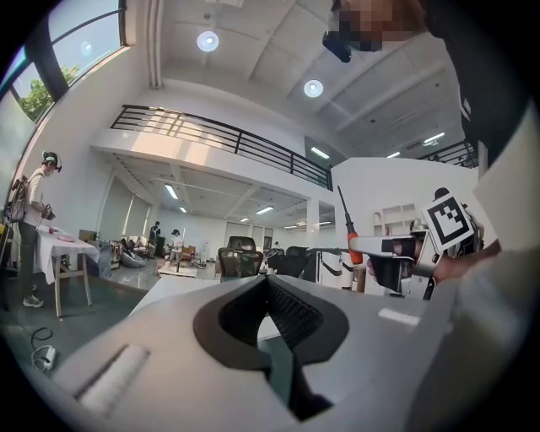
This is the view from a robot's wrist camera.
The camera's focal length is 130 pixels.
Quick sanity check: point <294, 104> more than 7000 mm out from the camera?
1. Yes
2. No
2. No
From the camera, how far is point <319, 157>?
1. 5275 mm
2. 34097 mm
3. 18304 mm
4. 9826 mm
1. 5275 mm
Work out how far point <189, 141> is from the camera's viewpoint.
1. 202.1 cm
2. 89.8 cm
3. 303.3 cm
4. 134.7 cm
1. 202.1 cm
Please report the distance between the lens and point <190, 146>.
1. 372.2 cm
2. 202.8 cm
2. 202.8 cm
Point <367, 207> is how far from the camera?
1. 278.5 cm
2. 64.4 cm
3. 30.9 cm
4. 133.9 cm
1. 278.5 cm
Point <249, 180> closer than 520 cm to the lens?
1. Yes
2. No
1. Yes
